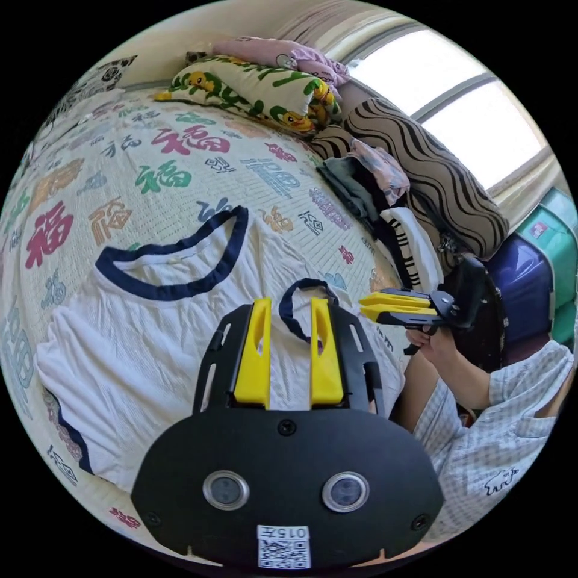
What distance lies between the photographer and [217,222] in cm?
22.2

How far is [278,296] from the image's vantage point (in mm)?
245

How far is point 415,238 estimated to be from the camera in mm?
452

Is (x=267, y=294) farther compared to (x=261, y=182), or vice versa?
(x=261, y=182)

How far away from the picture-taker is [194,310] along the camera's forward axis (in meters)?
0.176

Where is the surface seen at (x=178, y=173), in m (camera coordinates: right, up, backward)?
(-0.215, 0.229, -0.225)

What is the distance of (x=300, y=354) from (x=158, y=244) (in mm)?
249

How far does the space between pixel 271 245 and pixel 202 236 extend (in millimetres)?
111

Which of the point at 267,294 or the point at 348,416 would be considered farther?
the point at 267,294

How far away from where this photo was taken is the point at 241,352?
0.255ft

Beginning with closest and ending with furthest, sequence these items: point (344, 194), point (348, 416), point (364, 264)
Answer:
point (348, 416), point (364, 264), point (344, 194)

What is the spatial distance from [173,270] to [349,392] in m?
0.216

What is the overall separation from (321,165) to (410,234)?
442mm

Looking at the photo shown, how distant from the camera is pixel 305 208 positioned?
15.03 inches

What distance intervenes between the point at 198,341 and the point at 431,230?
100.7 cm

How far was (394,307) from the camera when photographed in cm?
19.3

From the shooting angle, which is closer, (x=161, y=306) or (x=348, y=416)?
(x=348, y=416)

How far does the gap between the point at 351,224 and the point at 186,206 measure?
0.462m

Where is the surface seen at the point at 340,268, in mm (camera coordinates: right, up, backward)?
(106, 58, -359)

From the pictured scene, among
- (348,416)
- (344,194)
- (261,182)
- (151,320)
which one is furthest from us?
(344,194)

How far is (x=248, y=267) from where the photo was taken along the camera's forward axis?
0.772 feet

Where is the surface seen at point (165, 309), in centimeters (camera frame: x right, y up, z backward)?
(-14.3, -1.7, -15.9)

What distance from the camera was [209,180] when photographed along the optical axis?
258 millimetres
